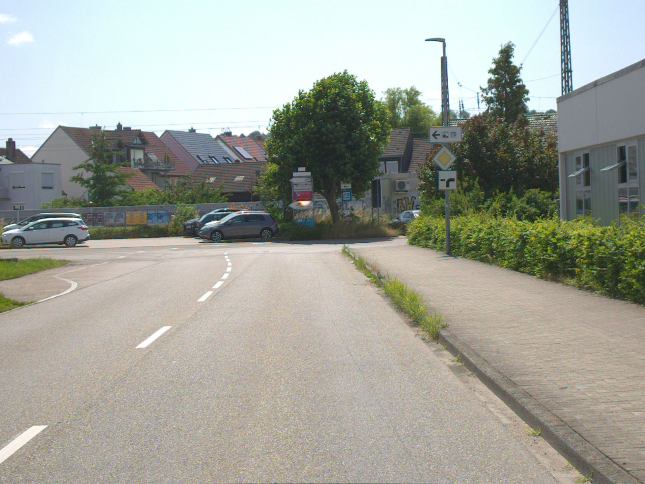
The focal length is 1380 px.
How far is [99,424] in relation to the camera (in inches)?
400

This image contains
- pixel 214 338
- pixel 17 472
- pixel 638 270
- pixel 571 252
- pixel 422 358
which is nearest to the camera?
pixel 17 472

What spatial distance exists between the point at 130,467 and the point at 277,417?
2.19m

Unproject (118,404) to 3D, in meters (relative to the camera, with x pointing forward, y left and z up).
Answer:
(11.19, 1.65, -1.31)

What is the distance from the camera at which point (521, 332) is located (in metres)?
16.1

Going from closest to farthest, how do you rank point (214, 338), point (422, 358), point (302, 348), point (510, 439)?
point (510, 439)
point (422, 358)
point (302, 348)
point (214, 338)

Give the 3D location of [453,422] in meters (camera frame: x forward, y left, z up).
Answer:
(10.25, -0.97, -1.33)

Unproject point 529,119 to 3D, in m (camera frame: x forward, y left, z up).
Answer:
(57.45, -8.62, 5.04)

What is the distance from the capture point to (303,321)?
19.9m

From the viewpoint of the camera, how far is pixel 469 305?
21005 millimetres

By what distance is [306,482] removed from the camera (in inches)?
314

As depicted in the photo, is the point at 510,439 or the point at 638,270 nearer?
the point at 510,439

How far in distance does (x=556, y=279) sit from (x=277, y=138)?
52.7m

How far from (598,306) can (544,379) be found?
7.37 meters

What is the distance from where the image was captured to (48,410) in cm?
1099

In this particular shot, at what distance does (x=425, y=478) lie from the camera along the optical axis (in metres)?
8.12

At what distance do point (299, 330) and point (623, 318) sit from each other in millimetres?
4369

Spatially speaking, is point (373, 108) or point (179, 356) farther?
point (373, 108)

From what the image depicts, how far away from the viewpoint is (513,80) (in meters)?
61.0

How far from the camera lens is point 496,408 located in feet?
36.1

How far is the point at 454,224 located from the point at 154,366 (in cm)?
3253

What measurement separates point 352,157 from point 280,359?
60321 millimetres

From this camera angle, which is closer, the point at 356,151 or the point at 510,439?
the point at 510,439
